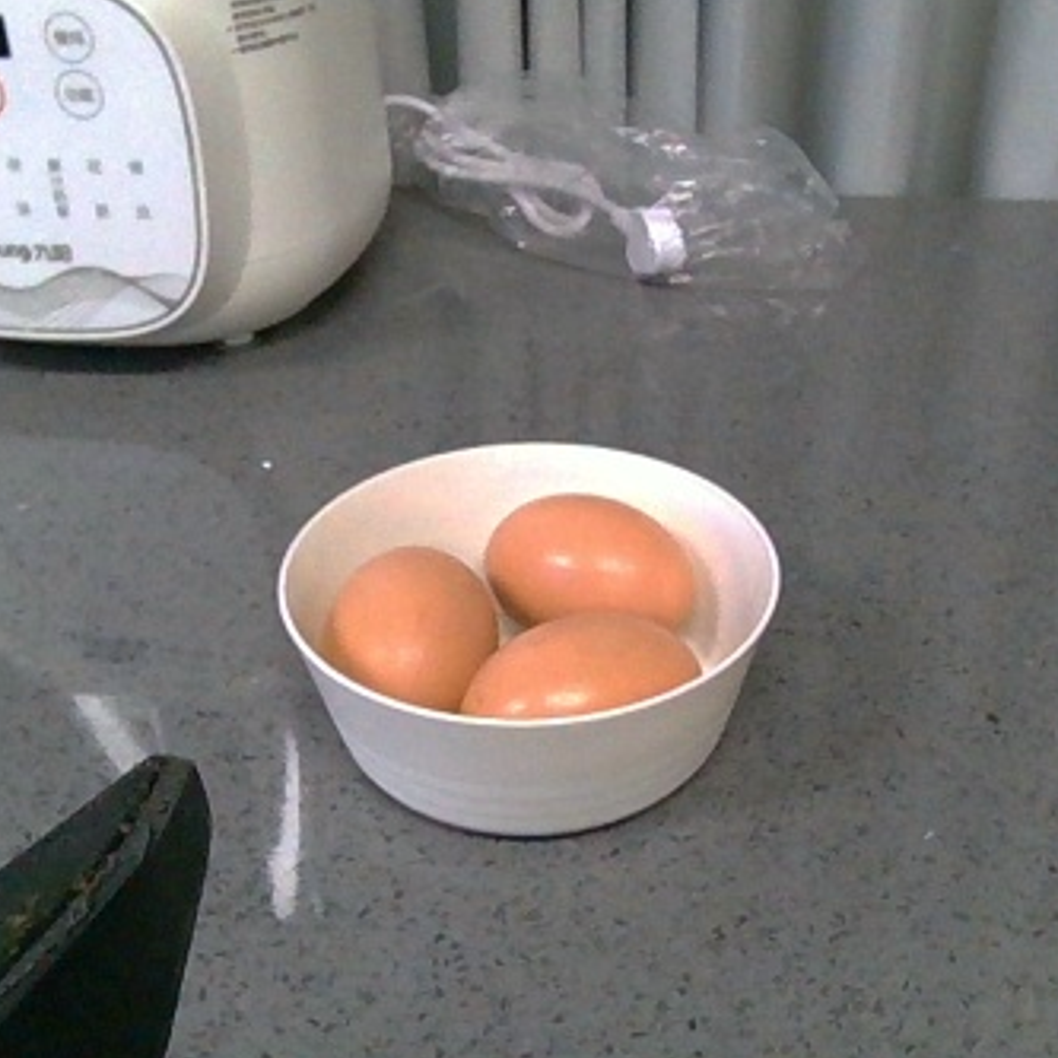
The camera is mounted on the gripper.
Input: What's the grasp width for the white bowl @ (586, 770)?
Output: 10.7 cm
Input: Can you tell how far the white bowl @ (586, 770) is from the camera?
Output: 26.6 cm
